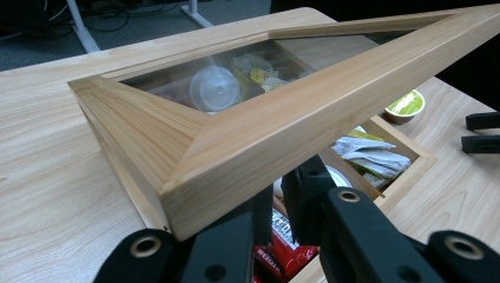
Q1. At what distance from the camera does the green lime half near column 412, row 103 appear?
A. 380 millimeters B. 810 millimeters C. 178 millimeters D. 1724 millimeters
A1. A

